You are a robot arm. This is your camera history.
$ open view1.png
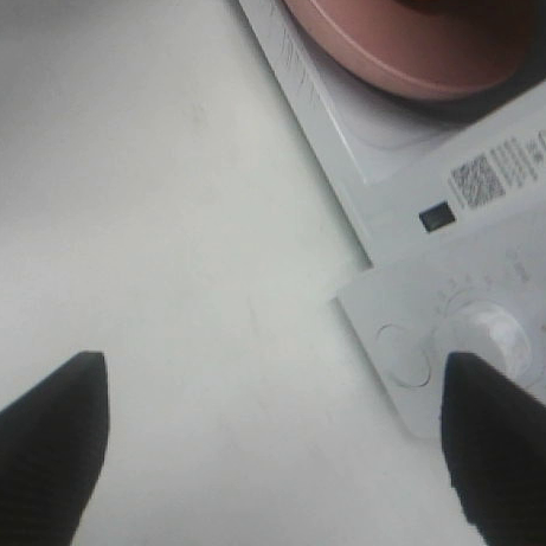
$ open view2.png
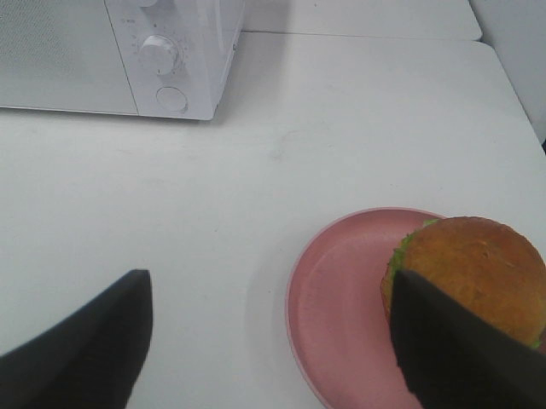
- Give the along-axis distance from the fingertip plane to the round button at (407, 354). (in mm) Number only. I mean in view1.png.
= 161
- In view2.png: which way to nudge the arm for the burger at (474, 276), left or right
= right
